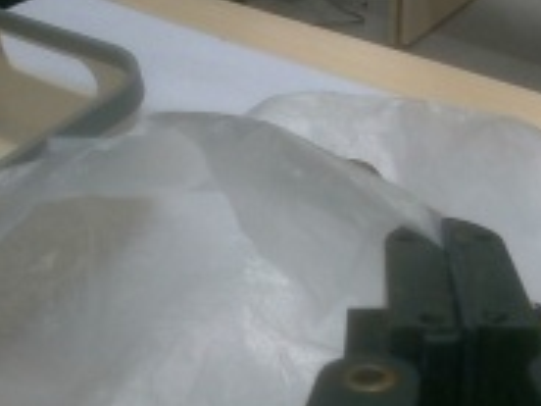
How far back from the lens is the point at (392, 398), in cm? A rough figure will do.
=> 6 centimeters
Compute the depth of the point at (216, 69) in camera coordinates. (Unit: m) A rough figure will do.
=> 0.52 meters
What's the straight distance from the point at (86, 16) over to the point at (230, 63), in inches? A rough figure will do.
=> 6 inches
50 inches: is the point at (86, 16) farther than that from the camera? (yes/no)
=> no
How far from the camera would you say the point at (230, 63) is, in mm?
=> 528 millimeters
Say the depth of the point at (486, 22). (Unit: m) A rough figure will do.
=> 2.04 meters
